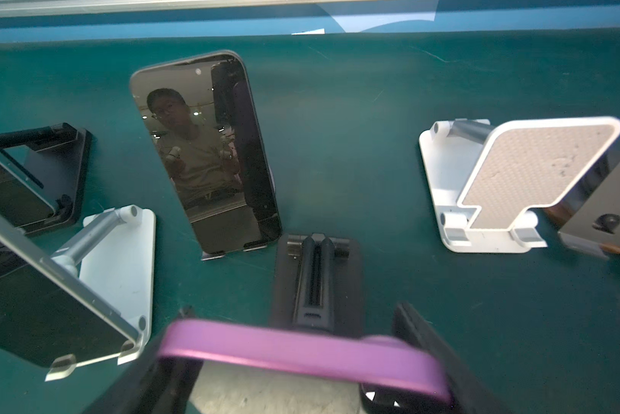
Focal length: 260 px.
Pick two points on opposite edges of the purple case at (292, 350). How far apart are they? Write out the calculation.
True size ≈ 6.7 cm
Edges: (166, 330), (444, 375)
Size in pixels = √((444 − 166)² + (375 − 330)²) = 282 px
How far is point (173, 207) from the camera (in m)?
0.256
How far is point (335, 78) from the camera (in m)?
0.308
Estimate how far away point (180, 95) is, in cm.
15.7
